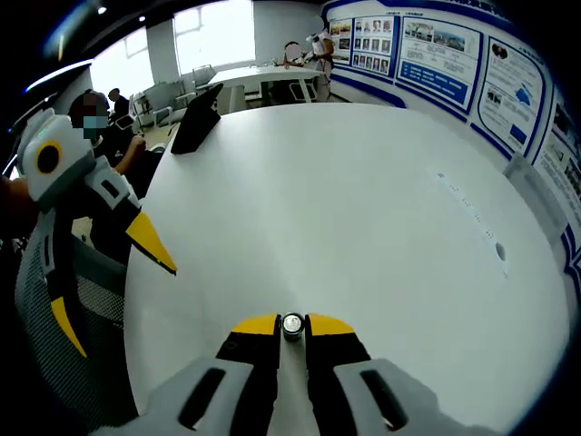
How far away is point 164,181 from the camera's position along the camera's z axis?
299 millimetres

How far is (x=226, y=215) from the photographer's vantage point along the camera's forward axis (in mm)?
241

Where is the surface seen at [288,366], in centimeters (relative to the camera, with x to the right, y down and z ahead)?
(-0.5, 12.3, 13.2)

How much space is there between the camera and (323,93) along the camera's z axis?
1.946 m

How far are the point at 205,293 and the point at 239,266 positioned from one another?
47mm

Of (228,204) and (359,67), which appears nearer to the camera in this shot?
(228,204)

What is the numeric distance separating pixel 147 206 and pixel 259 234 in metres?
0.216

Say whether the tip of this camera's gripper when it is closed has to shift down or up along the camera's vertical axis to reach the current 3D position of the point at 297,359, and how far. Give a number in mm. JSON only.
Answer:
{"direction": "down", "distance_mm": 56}

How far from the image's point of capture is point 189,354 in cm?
13.0

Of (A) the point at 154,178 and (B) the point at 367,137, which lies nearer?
(A) the point at 154,178

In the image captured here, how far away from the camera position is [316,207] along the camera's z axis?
249 millimetres

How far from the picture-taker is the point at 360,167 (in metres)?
0.313

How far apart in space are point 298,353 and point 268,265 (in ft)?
0.312

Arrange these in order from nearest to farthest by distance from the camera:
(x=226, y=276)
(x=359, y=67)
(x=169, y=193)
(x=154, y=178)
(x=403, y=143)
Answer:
(x=226, y=276)
(x=169, y=193)
(x=154, y=178)
(x=403, y=143)
(x=359, y=67)

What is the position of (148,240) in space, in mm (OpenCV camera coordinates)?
(-97, 11, 101)

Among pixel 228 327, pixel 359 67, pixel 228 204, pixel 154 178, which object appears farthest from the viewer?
pixel 359 67

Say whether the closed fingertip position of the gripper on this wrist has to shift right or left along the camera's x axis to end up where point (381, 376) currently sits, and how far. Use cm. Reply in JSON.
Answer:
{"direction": "right", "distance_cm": 2.4}

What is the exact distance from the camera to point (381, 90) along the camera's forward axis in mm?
2099

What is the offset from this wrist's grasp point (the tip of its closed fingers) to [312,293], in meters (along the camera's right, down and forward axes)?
(0.014, 0.006, 0.052)

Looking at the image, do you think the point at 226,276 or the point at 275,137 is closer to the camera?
the point at 226,276

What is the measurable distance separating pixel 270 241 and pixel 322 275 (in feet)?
0.233

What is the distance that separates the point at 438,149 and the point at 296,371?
0.605m

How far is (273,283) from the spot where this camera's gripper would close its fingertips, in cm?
6.3

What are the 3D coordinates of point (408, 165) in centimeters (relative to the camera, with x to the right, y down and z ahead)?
(23.5, -11.9, 32.9)

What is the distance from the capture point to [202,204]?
25.5 cm

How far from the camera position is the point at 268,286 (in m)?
0.182

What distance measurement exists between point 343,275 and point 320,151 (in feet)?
0.813
